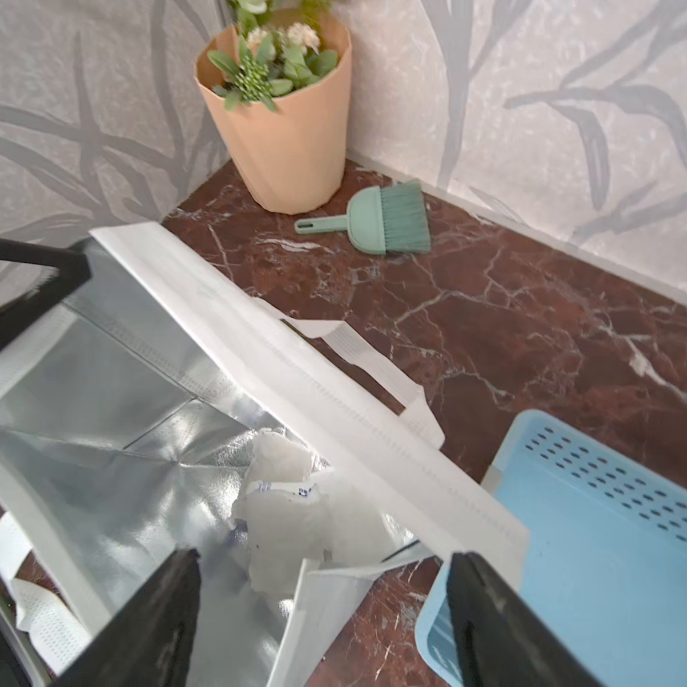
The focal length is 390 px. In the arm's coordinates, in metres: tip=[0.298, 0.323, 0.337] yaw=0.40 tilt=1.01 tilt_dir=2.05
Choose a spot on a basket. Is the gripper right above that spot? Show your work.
Basket: pixel (677, 535)
Spot straight below the gripper: (368, 589)
Offset right in the picture ≈ 0.278 m
Offset up in the picture ≈ 0.039 m
Picture right, in the arm's axes = (cos(yaw), sin(yaw)) = (cos(0.40), sin(0.40)) = (0.921, 0.389)
Picture up, in the arm's axes = (-sin(yaw), cos(yaw)) = (-0.389, 0.921)
Move = offset right × picture right + offset up × picture up = 0.278 × (0.921, 0.389) + 0.039 × (-0.389, 0.921) = (0.241, 0.144) m
Target = tip + move = (0.298, 0.323) + (0.241, 0.144) = (0.539, 0.467) m
Distance to move = √(0.241² + 0.144²) = 0.281 m
Lined up (within 0.02 m)? 0.281 ≥ 0.02, so no
